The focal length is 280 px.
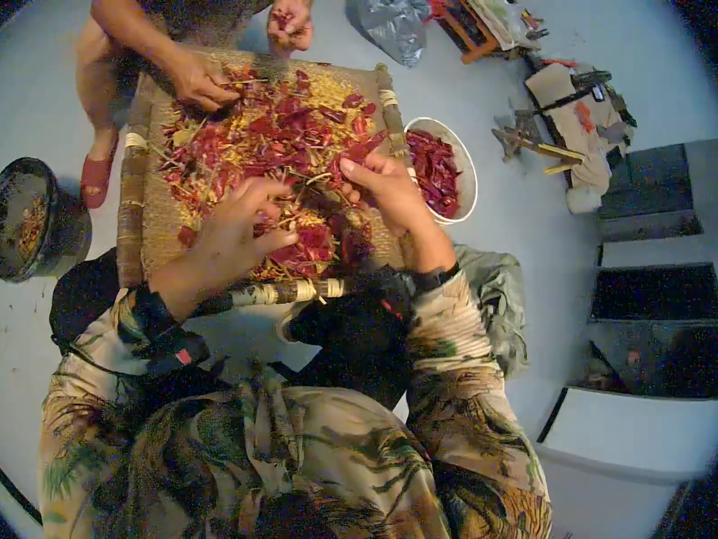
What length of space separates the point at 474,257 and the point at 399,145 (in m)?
0.62

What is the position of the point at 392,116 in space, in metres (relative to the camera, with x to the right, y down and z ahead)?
(0.085, -0.362, 0.581)

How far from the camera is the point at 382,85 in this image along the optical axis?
60.1 centimetres

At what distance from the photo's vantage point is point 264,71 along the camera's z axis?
46.3 centimetres

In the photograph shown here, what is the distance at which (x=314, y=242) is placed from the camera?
18.97 inches

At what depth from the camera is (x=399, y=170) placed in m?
0.32

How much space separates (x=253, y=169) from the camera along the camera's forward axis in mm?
432

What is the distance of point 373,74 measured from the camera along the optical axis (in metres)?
0.60

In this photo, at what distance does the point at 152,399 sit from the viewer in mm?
193

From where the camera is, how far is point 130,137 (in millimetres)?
285

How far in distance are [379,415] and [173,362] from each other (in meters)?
0.21

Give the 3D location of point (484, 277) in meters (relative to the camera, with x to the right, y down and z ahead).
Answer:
(0.466, 0.029, 0.952)

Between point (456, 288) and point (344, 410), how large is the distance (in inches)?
7.51

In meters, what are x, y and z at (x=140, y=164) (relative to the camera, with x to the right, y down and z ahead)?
(-0.337, -0.164, 0.306)

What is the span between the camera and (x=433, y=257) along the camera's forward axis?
0.32 metres
